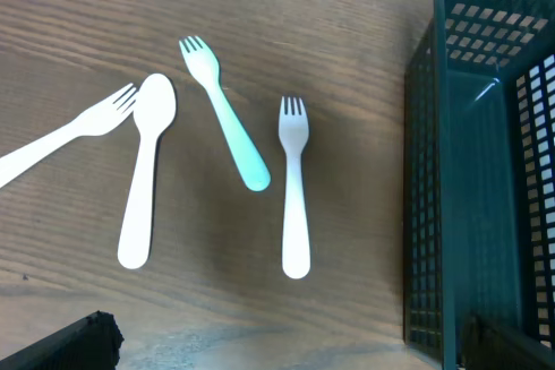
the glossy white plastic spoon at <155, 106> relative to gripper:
11.0 cm left, 1.0 cm up, 24.3 cm forward.
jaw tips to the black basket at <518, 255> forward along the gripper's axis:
19.3 cm.
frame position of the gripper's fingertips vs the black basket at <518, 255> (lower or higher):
Lower.
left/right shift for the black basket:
20.0 cm right.
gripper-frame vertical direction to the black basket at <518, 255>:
Down.
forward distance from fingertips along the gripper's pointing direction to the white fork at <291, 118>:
25.2 cm.
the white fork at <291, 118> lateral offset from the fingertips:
0.5 cm right.
